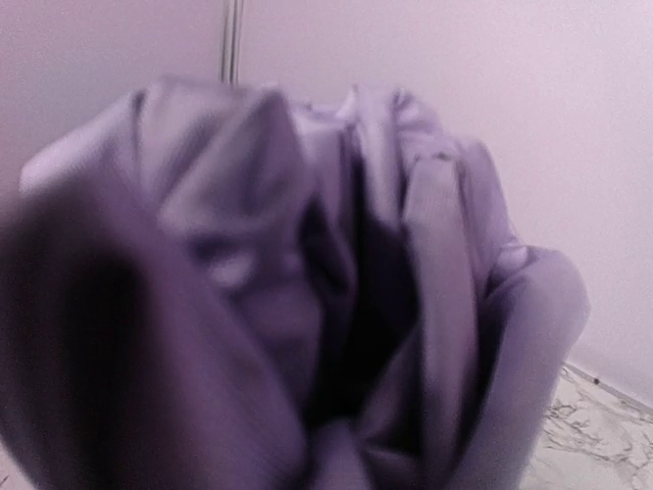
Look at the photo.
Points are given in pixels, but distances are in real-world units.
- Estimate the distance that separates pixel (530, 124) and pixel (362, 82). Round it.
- approx. 11 in
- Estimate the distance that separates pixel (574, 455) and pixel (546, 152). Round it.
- approx. 15 in
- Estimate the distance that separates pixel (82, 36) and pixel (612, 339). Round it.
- approx. 38 in
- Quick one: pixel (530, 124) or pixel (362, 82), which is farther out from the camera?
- pixel (362, 82)
